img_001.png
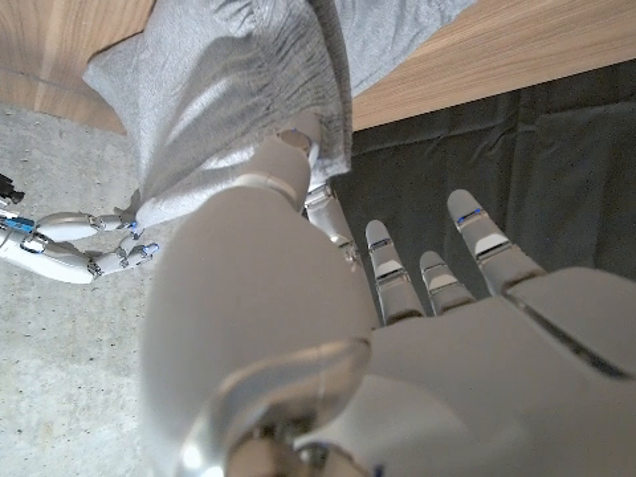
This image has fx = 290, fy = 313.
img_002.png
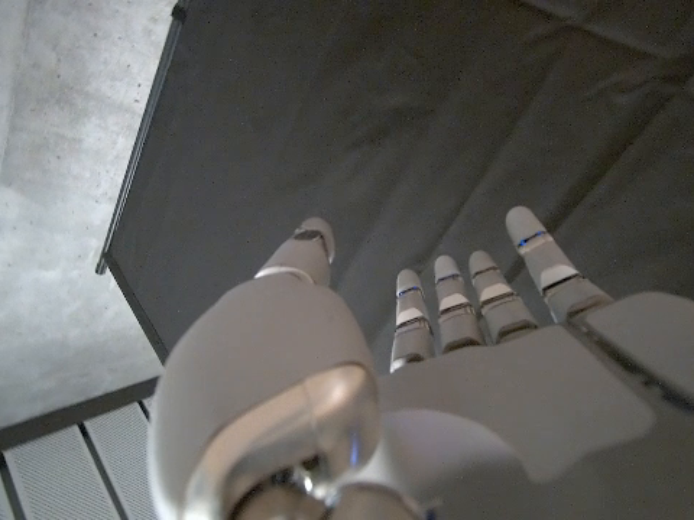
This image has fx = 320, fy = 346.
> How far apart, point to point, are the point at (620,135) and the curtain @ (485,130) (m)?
0.125 m.
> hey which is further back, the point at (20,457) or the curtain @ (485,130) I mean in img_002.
The point at (20,457).
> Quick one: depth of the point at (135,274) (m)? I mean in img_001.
0.866 m.
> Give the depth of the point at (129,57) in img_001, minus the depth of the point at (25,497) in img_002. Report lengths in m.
-0.540 m.
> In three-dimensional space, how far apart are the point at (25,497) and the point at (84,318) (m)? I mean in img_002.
0.472 m.
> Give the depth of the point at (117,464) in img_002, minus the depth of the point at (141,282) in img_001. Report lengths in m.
0.203 m.
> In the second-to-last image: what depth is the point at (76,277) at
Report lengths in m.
0.439 m.
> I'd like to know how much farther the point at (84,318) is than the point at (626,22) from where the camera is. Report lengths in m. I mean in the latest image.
0.737 m.
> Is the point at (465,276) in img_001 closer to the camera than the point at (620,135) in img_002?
No.
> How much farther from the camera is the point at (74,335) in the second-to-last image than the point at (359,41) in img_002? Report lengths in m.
0.331 m.
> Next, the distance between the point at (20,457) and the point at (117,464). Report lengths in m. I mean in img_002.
0.244 m.
